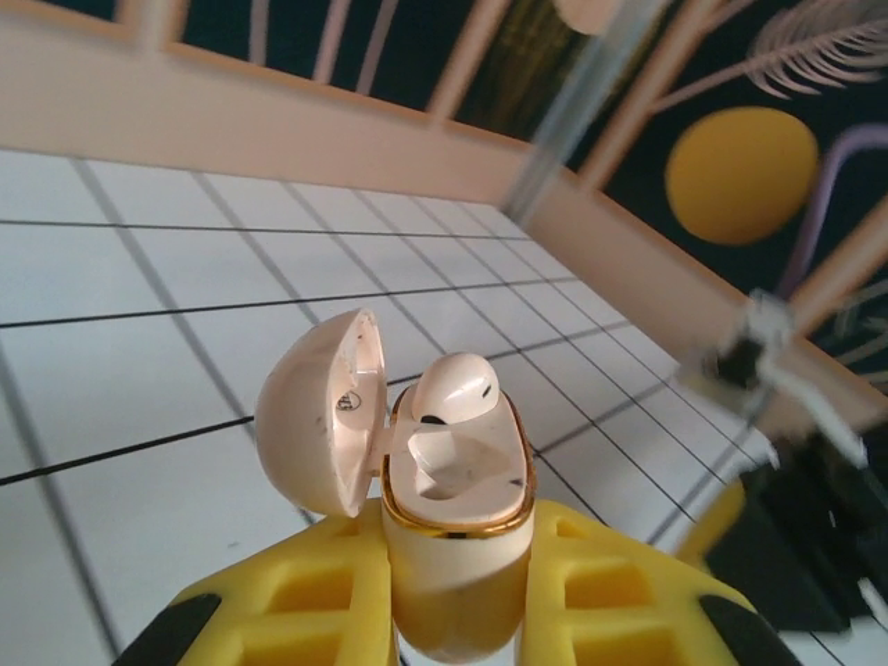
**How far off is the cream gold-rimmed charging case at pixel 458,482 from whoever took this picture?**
I'd say 8.2 centimeters.

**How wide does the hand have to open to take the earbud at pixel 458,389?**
I'd estimate 1.5 centimeters.

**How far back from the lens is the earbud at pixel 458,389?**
Around 9.5 centimeters.

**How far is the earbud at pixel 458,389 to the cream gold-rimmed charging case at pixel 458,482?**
1.8 centimeters or so.

